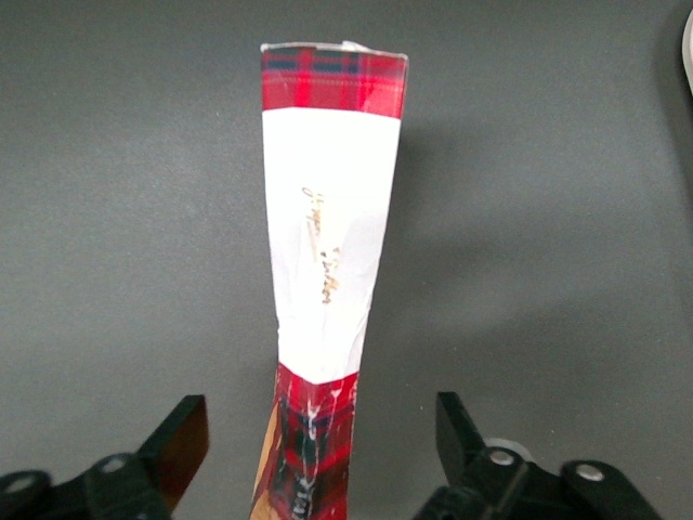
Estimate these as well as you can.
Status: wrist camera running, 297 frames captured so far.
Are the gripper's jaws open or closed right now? Open.
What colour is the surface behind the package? The surface is grey.
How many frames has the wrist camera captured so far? It has captured 297 frames so far.
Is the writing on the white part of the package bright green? No, it's gold.
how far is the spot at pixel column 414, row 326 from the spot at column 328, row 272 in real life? approx. 12.3 centimetres
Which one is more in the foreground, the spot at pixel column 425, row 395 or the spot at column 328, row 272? the spot at column 328, row 272
